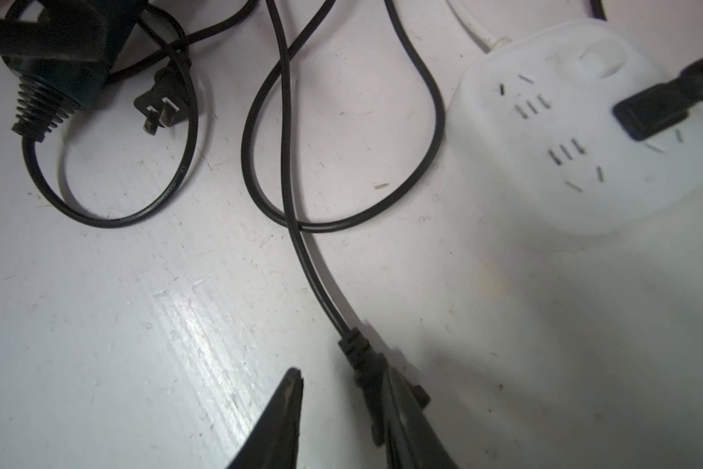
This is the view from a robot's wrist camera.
Q: Using the usual image convention with the origin at the top-left corner, which has a greater row index: the black plug or the power strip?
A: The black plug
Q: Scanning the image from left to right, is the black plug passed before the power strip?
A: Yes
Q: From the camera's view, a person staring at the black plug hears 'look at the power strip'. Which way do they turn, left or right?
A: Right
